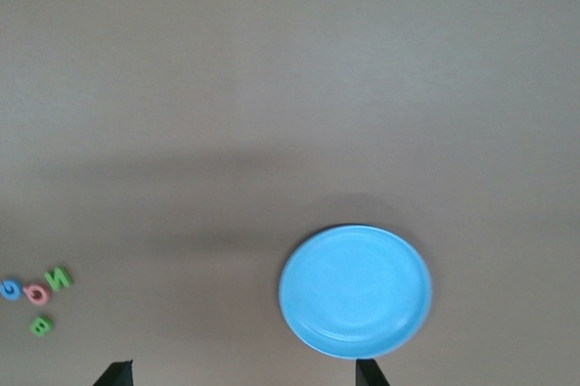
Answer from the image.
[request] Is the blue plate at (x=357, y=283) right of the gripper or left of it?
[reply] right
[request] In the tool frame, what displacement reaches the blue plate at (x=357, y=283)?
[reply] Right by 13.6 cm / down by 5.7 cm / forward by 35.3 cm.
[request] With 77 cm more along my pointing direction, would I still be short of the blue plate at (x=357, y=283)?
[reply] No.
